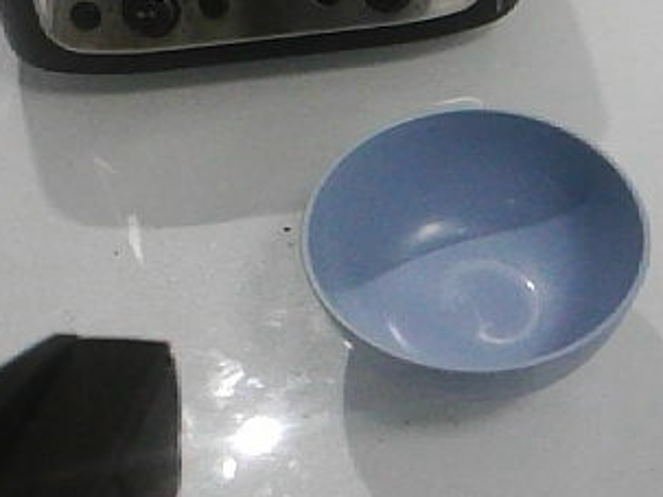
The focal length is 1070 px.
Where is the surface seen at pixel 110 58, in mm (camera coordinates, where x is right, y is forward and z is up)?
(-108, 541, 94)

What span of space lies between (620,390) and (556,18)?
9.32 inches

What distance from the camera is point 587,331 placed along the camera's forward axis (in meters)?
0.408

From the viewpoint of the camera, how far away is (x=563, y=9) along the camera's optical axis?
1.892ft

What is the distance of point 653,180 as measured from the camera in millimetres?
490

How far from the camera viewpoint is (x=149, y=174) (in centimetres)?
52.3

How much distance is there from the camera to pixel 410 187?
0.460m

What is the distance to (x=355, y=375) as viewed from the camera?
43.8 centimetres

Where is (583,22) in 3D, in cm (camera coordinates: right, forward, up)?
(13.6, 56.7, 12.2)

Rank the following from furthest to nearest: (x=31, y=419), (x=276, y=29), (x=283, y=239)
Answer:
(x=276, y=29), (x=283, y=239), (x=31, y=419)

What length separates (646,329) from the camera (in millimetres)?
438

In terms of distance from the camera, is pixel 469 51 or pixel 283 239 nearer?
pixel 283 239

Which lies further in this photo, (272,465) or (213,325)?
(213,325)

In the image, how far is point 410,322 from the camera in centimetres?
44.5

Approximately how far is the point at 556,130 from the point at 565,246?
0.049 m

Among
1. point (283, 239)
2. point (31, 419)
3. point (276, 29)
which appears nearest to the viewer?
point (31, 419)

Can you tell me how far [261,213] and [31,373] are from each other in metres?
0.395

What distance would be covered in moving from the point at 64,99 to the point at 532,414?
0.292 meters

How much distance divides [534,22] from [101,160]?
237 millimetres

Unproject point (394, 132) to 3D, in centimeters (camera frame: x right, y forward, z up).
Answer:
(2.6, 44.9, 4.9)

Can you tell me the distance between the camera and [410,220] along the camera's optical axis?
1.521 feet

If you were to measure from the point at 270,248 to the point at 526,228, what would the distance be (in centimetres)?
11.5

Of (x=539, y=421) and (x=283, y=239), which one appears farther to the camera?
(x=283, y=239)
